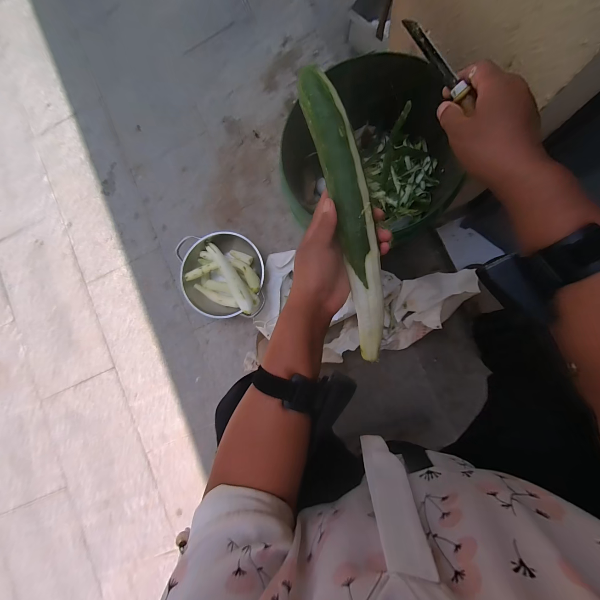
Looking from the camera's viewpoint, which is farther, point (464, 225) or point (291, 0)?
point (291, 0)

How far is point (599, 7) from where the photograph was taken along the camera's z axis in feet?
0.797

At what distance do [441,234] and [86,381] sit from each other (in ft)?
3.775

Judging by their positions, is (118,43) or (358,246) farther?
(118,43)

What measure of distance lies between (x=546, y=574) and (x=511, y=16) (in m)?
0.544

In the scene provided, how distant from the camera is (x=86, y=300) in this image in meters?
0.882

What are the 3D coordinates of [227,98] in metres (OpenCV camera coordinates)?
(-0.232, -0.643, 0.840)

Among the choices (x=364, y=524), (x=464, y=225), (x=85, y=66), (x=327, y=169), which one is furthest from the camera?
(x=85, y=66)

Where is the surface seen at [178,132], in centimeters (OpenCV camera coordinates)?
(-39.1, -53.9, 84.9)

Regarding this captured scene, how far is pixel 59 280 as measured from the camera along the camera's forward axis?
35.32 inches

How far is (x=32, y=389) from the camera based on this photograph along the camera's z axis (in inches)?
35.34

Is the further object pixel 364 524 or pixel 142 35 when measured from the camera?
pixel 142 35

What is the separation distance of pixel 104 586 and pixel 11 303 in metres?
0.971

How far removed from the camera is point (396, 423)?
0.717 metres

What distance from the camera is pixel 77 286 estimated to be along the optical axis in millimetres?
884

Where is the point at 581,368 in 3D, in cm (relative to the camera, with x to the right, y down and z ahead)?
(24.5, 6.0, 23.0)

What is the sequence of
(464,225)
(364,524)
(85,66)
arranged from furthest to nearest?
(85,66), (464,225), (364,524)

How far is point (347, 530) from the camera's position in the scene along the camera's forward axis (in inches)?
8.63

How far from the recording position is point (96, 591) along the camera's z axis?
826mm

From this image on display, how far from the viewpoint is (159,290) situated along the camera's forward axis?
835 millimetres

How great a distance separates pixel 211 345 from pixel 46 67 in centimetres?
112.0

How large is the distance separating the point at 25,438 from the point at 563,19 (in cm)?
154.7

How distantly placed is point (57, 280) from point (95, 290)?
15.4 cm
